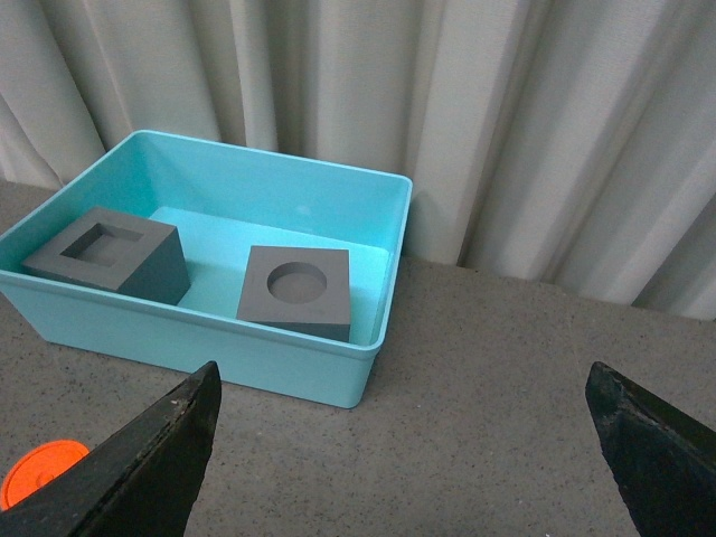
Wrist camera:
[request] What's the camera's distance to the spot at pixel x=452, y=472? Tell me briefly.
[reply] About 352 millimetres from the camera.
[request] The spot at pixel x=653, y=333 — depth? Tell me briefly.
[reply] Somewhere near 487 millimetres.
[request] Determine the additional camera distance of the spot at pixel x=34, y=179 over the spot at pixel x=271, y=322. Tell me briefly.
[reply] Depth difference is 225 millimetres.
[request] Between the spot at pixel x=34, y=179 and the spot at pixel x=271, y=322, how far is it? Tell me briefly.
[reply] I'd say 446 millimetres.
